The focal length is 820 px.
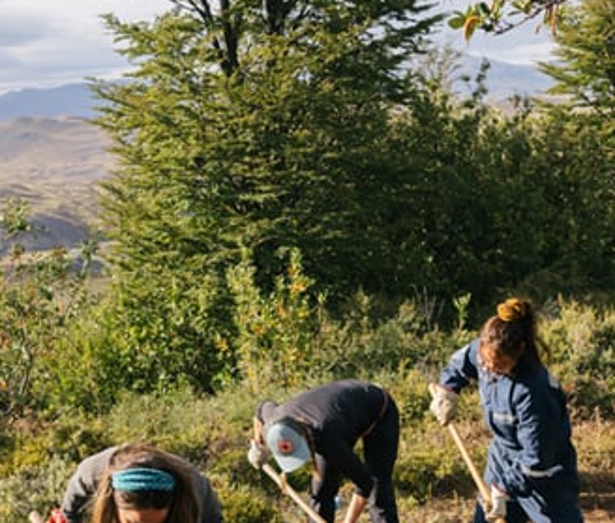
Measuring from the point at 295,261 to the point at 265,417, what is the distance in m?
6.22

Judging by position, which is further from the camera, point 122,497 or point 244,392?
point 244,392

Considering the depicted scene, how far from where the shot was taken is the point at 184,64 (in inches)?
581

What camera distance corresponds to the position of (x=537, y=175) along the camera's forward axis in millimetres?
15934

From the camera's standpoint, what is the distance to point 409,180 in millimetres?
15712

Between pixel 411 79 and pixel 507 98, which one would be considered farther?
pixel 507 98

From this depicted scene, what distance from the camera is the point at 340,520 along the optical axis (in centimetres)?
613

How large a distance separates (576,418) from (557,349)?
3.47 ft

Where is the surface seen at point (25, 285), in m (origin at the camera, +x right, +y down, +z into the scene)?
(-3.00, 0.25, 8.50)

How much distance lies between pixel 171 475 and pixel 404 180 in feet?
42.5

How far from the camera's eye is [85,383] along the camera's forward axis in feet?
35.5

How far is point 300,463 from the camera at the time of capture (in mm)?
4836

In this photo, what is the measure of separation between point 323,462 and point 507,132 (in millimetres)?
12703

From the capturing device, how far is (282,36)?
14.5 m

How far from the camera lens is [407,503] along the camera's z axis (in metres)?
6.93

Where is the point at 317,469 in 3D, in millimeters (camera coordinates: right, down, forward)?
(72, 1440, 5557)

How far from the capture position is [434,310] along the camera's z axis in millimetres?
14666

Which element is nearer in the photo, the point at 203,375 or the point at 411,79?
the point at 203,375

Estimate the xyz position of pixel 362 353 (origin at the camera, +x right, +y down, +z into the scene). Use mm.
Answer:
(715, 1218, 10771)

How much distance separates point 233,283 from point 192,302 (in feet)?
7.70

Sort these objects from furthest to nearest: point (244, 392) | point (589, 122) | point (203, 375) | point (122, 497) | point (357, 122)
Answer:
point (589, 122) > point (357, 122) > point (203, 375) > point (244, 392) > point (122, 497)

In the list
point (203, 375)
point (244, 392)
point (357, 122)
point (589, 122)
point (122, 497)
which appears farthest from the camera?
point (589, 122)

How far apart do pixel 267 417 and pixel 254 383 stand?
4155 mm
